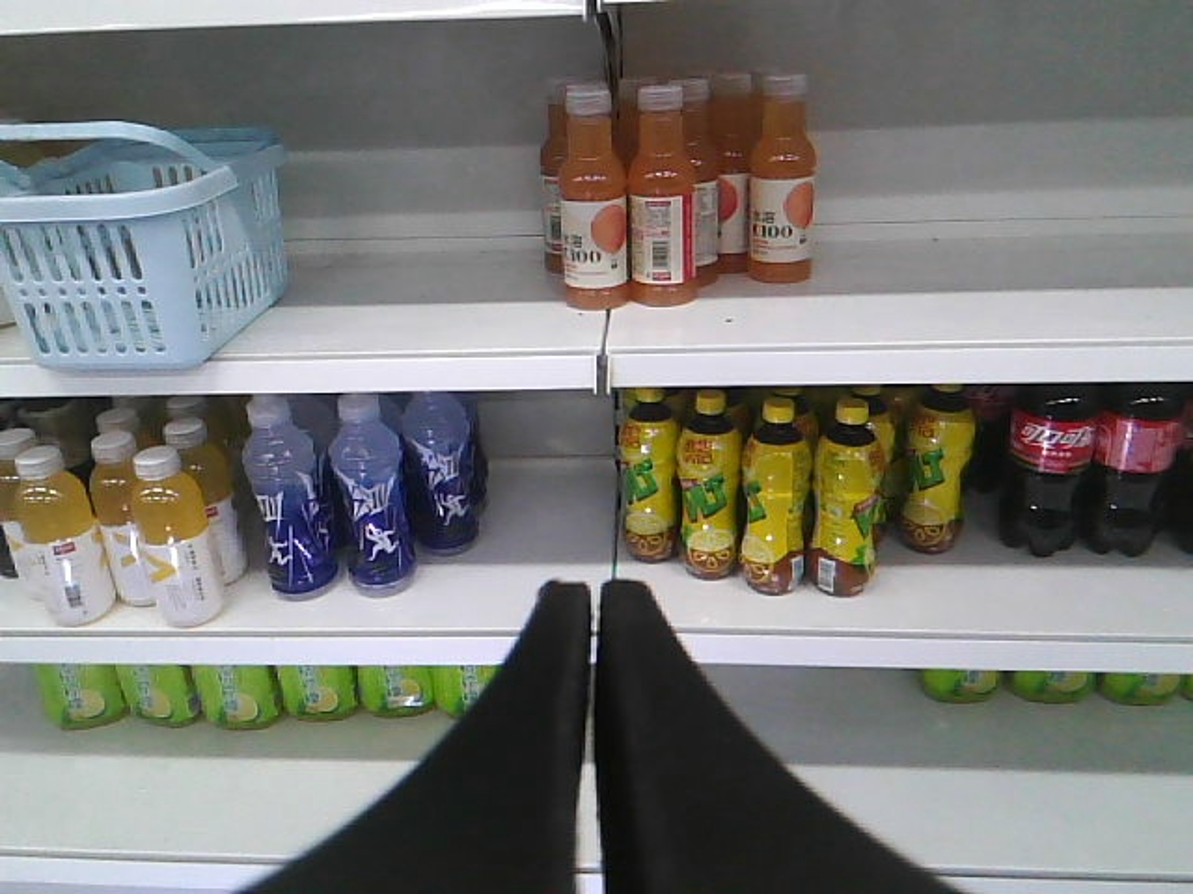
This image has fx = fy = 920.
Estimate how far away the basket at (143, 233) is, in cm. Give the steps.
Real size ≈ 19.6 cm
Edge pixels: (143, 125), (143, 367)
Size in pixels = 367 − 125 = 242 px
Depth = focal length × real size ÷ size in pixels = 920 × 19.6 ÷ 242 = 74.5 cm
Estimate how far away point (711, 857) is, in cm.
6.2
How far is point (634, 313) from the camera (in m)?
0.86
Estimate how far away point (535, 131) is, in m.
1.04
